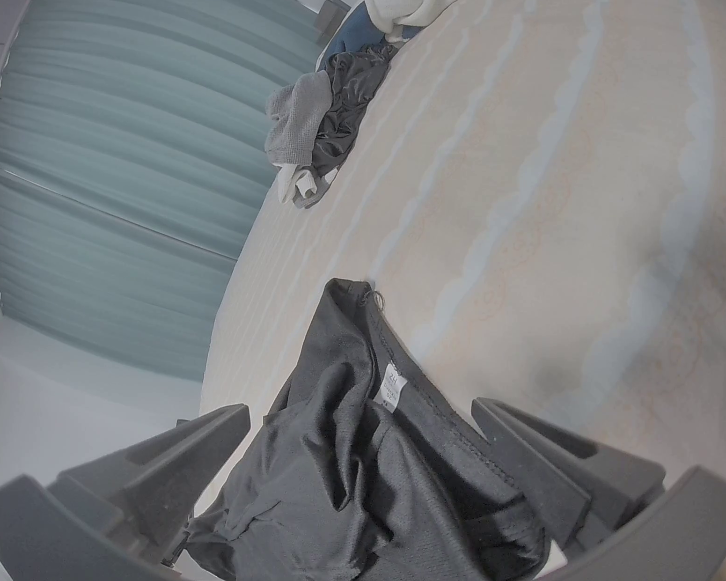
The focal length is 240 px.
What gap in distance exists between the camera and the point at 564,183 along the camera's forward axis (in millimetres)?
89

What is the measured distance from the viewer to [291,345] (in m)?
0.282

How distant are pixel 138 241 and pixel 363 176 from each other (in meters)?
1.899

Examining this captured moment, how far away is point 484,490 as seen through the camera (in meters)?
0.073

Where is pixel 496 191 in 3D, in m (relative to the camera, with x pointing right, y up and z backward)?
(0.075, 0.055, -0.121)

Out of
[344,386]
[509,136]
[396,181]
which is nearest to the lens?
[509,136]

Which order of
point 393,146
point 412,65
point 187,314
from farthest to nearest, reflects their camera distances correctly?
point 187,314 > point 412,65 > point 393,146

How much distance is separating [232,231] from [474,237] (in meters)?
1.757

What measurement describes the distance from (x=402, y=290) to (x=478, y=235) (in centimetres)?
6.0

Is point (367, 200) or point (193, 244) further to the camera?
point (193, 244)

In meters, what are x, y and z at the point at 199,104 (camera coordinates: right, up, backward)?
(-0.938, 1.072, -1.002)

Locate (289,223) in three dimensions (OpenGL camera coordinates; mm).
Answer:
(-153, 140, -482)

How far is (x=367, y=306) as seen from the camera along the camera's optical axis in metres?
0.177

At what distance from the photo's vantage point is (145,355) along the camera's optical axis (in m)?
1.792

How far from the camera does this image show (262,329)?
40.9 centimetres

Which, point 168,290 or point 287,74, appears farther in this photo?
point 168,290

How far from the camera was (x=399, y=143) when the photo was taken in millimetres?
221

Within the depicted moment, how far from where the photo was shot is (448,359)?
118 millimetres

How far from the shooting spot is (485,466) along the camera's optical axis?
7.9 cm

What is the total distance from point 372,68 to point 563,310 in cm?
44.9

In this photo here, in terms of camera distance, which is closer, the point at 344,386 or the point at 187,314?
the point at 344,386

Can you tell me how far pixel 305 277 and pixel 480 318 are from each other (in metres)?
0.240

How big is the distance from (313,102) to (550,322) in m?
0.393
